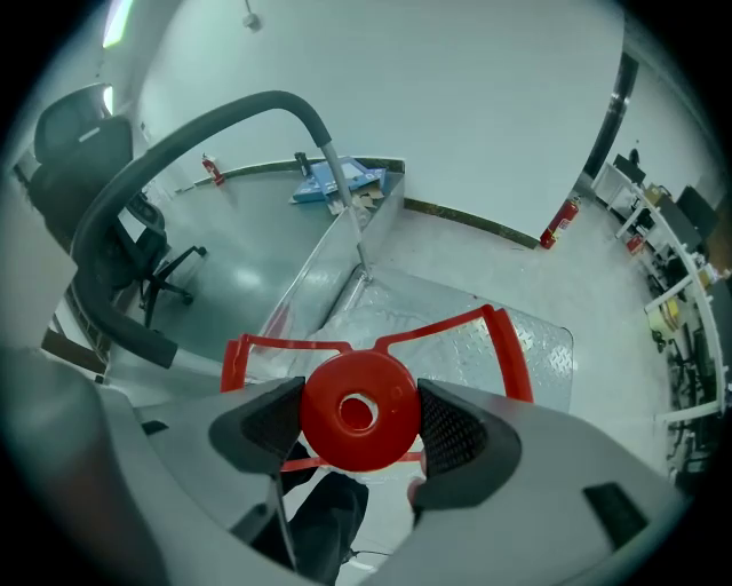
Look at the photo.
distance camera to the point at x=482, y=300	61.5 cm.
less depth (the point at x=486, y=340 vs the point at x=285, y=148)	The point at x=486, y=340.
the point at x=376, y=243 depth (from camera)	93.2 cm.
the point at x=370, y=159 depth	100.7 cm.
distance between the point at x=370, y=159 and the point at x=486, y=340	124.8 cm.
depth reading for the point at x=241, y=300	66.1 cm.
